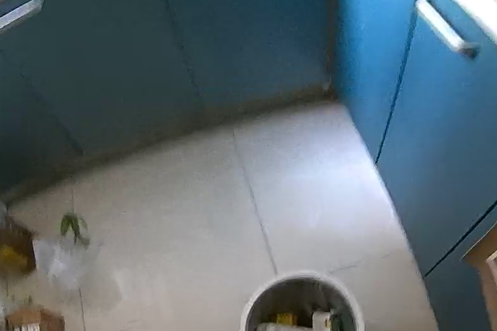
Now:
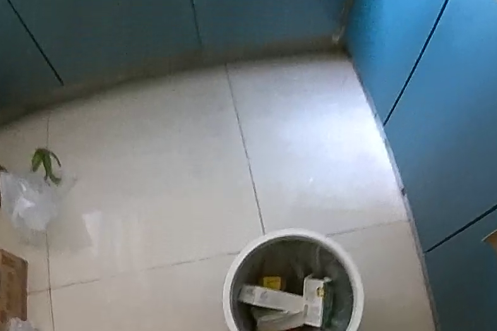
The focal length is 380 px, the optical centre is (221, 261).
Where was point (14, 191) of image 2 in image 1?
[47, 254]
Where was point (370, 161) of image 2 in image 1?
[368, 199]
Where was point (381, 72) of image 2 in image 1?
[368, 113]
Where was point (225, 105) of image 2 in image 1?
[231, 161]
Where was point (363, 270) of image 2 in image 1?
[362, 299]
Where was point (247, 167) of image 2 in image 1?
[256, 217]
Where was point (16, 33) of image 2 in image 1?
[35, 112]
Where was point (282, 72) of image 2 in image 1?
[280, 124]
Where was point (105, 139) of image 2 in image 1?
[125, 202]
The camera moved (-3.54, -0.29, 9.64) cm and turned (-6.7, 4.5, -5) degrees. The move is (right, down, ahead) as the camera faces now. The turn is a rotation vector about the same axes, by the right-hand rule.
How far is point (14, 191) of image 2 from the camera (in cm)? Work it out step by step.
Match in image 1: (47, 254)
Lens distortion: too large to triangulate
Depth by eye: about 83.6 cm
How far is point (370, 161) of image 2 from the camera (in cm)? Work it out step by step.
Match in image 1: (368, 199)
Lens distortion: too large to triangulate
Depth by eye: about 93.0 cm
